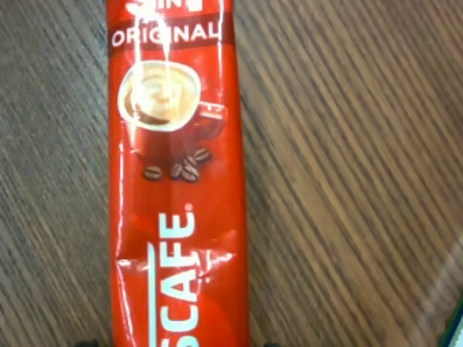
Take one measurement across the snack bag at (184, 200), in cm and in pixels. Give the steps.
Real span ≈ 2.9 cm
Opposite edges: (111, 203), (245, 199)
Apparent span = sqrt((245 - 111)^2 + (203 - 199)^2) = 134 px
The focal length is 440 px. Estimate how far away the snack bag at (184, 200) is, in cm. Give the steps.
Distance = focal length * real span / apparent span = 440 * 2.9 / 134 = 9.5 cm
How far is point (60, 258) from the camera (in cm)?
10.2
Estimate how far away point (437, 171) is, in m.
0.109
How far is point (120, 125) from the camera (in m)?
0.097
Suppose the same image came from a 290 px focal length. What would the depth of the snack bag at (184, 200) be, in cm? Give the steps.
Distance = focal length * real span / apparent span = 290 * 2.9 / 134 = 6.3 cm
